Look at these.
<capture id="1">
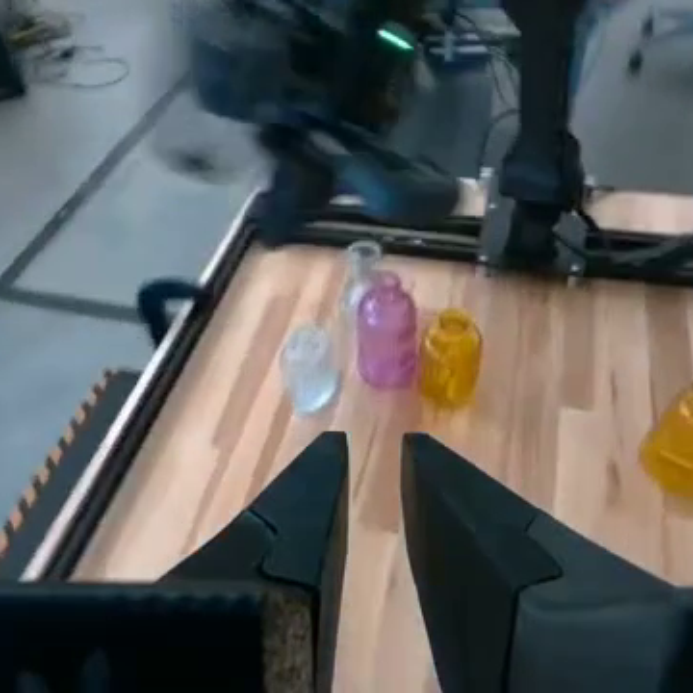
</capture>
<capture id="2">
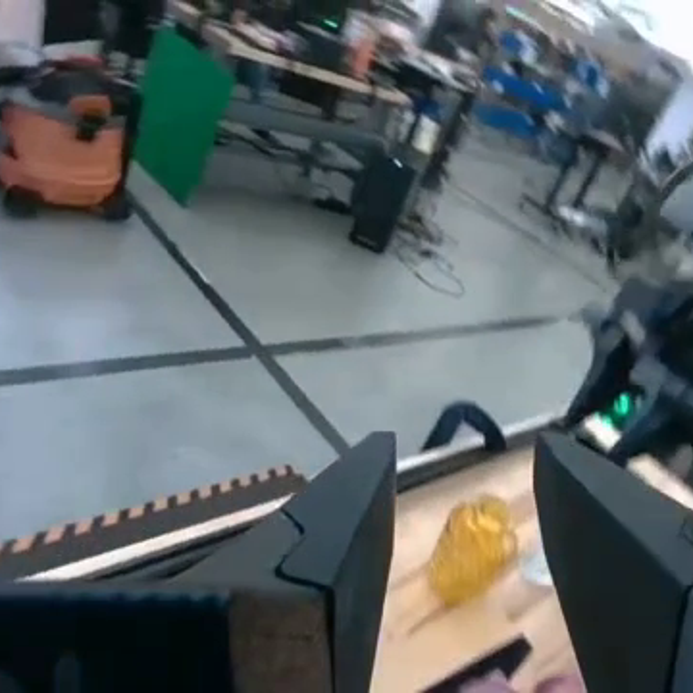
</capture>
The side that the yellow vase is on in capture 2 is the right.
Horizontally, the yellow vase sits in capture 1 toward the right.
